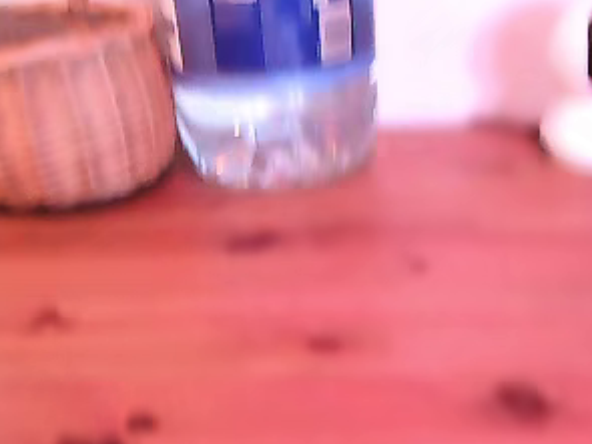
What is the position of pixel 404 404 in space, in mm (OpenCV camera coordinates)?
(50, 85, 417)

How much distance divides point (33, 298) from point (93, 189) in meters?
0.125

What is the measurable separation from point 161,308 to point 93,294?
5.0cm

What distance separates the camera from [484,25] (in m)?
0.734

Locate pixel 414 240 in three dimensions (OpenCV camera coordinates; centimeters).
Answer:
(7.5, 1.2, 57.6)

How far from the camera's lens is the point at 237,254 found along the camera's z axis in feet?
1.892

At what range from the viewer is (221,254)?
1.897ft

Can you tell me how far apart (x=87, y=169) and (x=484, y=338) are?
315 millimetres

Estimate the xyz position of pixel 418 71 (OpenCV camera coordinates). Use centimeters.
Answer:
(10.0, -12.3, 75.6)

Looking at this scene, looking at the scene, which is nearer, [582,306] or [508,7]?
[582,306]

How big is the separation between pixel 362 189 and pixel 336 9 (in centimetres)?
12.6

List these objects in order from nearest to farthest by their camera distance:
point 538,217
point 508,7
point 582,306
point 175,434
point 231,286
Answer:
point 175,434, point 582,306, point 231,286, point 538,217, point 508,7

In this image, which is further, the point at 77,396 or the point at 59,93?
the point at 59,93

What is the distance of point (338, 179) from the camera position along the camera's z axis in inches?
26.65

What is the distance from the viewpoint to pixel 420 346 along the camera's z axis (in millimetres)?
462

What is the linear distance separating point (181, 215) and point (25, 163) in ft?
0.366

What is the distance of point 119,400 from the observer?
0.438 m

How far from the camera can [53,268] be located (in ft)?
1.898

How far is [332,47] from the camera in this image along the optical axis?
2.065ft

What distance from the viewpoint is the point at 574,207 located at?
602 millimetres

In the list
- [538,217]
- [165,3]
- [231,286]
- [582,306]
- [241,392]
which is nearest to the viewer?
[241,392]

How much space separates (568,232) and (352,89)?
185 millimetres

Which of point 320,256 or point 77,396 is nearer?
point 77,396
